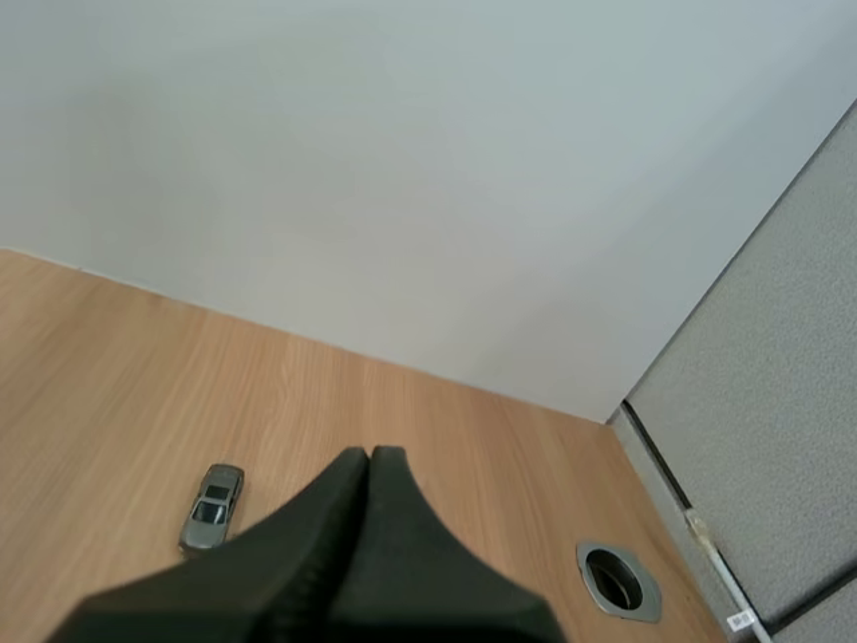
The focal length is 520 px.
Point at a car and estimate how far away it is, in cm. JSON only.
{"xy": [206, 525], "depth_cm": 32.4}
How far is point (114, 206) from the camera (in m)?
0.461
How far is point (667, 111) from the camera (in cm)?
46.2
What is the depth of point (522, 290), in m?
0.551
